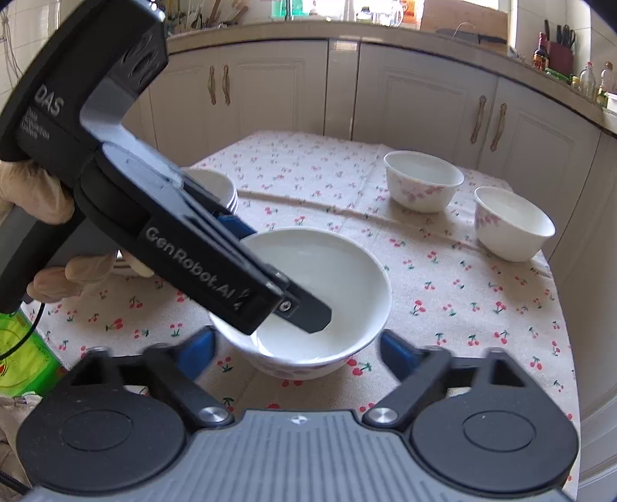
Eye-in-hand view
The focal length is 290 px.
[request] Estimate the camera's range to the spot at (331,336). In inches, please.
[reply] 7
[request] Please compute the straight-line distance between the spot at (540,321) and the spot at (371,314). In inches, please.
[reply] 8
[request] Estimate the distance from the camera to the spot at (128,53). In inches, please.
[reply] 3
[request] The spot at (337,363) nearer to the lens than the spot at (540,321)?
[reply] Yes
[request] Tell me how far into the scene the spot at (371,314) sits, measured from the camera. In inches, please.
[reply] 6
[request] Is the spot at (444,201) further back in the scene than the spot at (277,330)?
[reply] Yes
